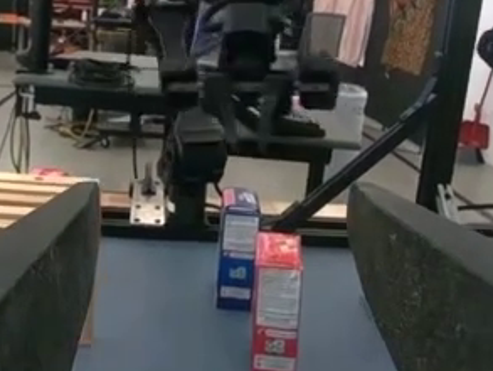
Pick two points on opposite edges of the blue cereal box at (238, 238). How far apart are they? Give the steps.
Actual size ≈ 13.3 cm
Endpoints: (235, 309), (241, 190)
Size in the image = √((241 - 235)² + (309 - 190)²) = 119 px
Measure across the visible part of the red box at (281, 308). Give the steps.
Actual size ≈ 4.0 cm
Endpoints: (253, 307), (298, 309)
Size in the image = √((298 - 253)² + (309 - 307)²) = 45 px
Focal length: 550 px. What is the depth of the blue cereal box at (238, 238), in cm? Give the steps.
Depth = focal length · actual size / size in the image = 550 · 13.3 / 119 = 61.5 cm
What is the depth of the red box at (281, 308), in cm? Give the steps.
Depth = focal length · actual size / size in the image = 550 · 4.0 / 45 = 48.9 cm
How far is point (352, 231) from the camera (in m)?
0.104
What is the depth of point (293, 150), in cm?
117.1
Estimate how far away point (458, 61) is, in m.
0.750
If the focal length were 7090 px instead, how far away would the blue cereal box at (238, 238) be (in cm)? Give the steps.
Depth = focal length · actual size / size in the image = 7090 · 13.3 / 119 = 792.4 cm
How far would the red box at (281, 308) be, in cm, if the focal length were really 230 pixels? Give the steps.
Depth = focal length · actual size / size in the image = 230 · 4.0 / 45 = 20.4 cm
